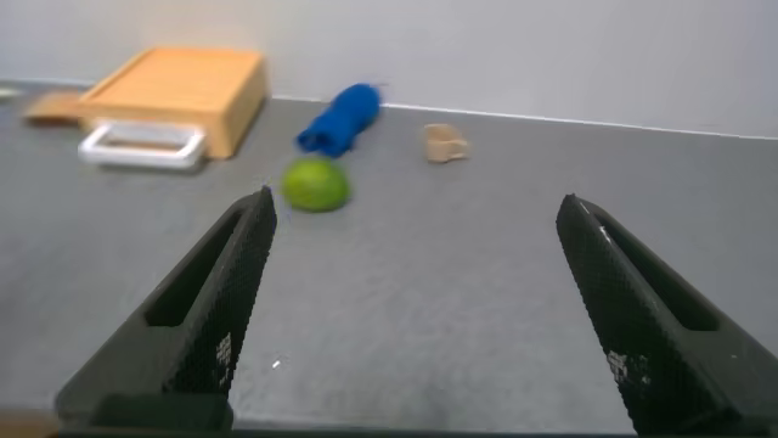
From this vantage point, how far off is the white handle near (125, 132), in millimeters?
540 mm
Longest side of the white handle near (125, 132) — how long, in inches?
6.0 in
